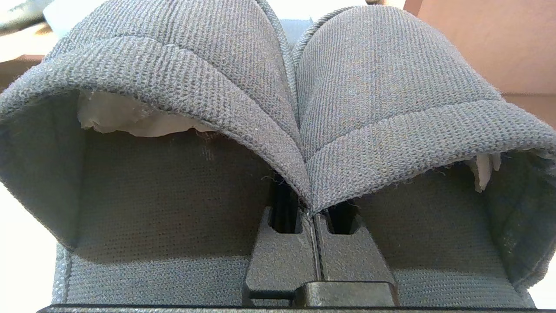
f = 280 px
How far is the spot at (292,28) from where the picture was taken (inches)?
23.4 inches
